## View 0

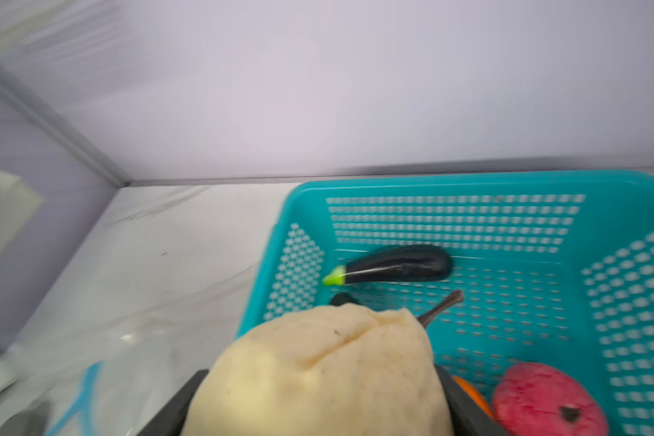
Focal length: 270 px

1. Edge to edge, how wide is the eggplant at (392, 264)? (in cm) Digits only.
3.9
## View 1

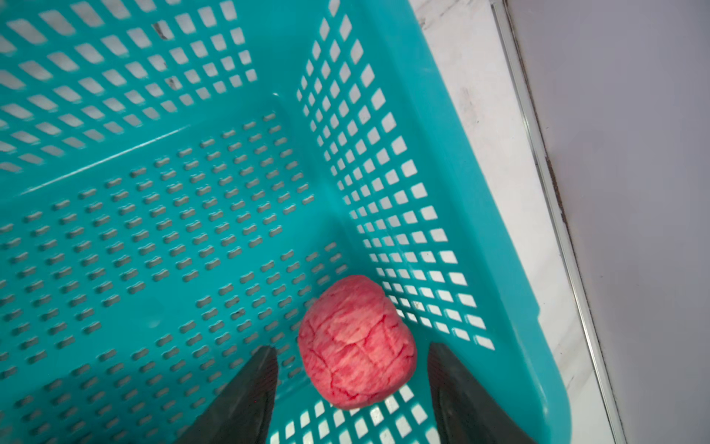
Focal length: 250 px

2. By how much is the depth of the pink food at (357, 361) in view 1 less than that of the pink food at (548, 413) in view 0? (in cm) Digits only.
6.9
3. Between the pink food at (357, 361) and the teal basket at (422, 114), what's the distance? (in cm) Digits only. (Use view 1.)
11.4
